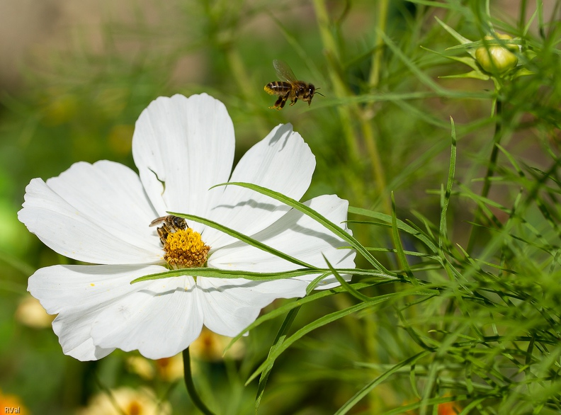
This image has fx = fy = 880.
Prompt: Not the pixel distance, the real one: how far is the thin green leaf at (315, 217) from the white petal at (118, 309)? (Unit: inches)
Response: 1.9 in

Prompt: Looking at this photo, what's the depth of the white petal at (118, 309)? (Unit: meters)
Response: 0.195 m

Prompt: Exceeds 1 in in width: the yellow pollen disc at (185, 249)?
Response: nope

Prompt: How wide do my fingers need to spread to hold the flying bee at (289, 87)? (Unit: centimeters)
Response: 1.5 cm

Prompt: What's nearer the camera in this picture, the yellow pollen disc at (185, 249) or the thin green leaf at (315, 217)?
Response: the thin green leaf

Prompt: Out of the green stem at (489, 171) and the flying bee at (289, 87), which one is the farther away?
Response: the flying bee

